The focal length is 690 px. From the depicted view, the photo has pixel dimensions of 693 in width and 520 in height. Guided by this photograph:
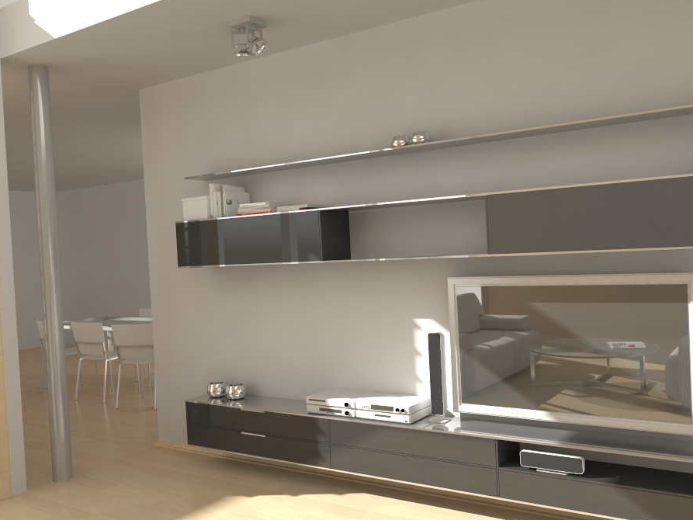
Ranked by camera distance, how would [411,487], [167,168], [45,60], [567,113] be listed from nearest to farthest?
1. [567,113]
2. [411,487]
3. [45,60]
4. [167,168]

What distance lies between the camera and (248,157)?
4.61 m

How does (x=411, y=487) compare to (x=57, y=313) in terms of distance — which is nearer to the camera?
(x=411, y=487)

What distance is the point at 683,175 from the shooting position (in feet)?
9.42

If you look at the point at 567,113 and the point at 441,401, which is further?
the point at 441,401

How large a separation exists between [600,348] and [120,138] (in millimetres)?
5583

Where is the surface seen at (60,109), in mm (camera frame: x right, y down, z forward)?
(-2370, -1252, 5719)

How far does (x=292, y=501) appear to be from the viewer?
153 inches

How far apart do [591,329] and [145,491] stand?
2782 millimetres

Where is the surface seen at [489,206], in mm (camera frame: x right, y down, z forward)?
(694, -258, 3353)

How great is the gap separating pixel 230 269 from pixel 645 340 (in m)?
2.70

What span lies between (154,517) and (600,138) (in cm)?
306

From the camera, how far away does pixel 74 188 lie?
11.9m

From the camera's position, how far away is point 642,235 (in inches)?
117

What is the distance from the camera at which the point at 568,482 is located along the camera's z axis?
10.4 feet

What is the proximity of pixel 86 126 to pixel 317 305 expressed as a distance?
3.51 meters

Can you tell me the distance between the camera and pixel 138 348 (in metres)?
6.56

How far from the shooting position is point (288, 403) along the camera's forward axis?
4.36 metres

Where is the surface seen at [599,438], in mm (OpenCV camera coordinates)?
(1206, 849, 3275)

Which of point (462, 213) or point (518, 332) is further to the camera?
point (462, 213)

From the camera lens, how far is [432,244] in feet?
12.7

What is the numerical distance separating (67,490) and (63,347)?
90 centimetres

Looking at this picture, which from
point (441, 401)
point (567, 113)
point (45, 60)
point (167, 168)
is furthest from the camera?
point (167, 168)
